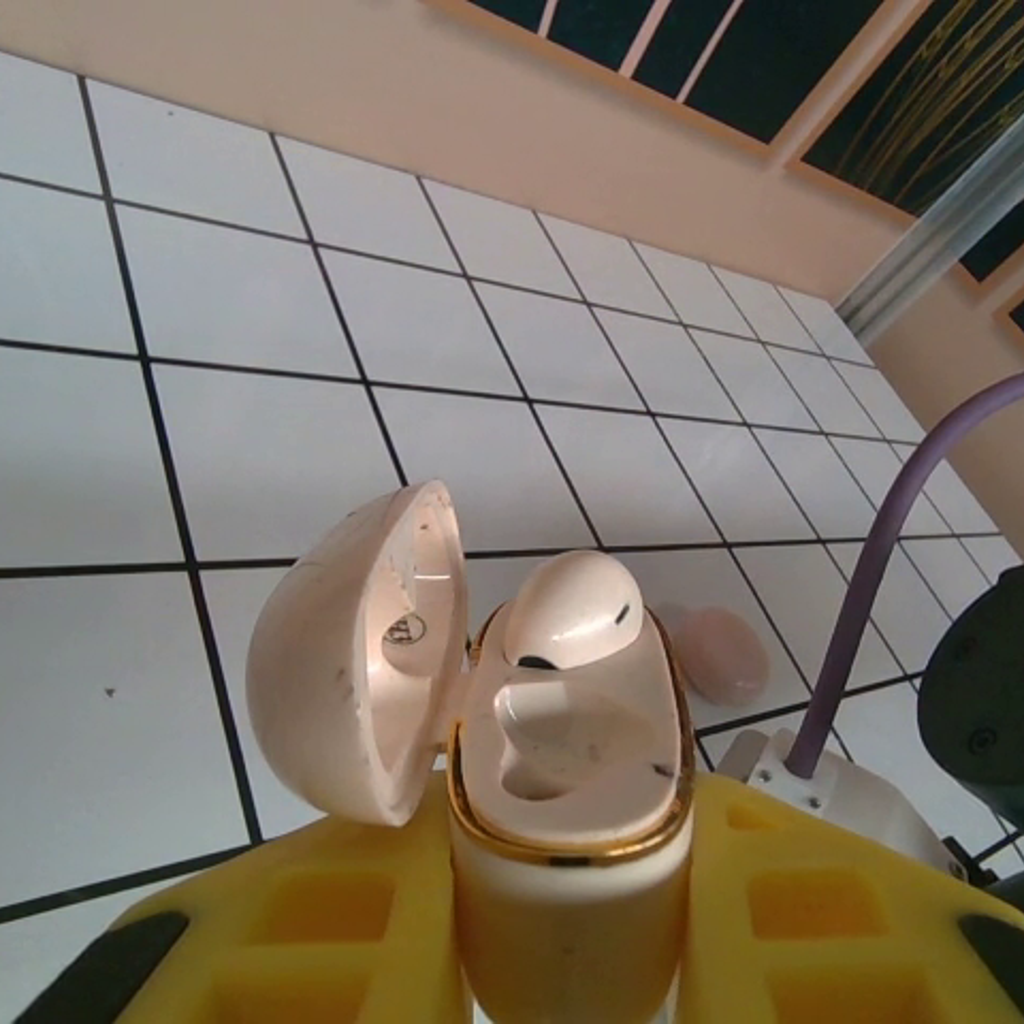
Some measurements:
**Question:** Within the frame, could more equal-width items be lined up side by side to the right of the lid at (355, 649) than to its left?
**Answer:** Yes.

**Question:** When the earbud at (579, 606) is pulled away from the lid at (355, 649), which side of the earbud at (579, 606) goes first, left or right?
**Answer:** Right.

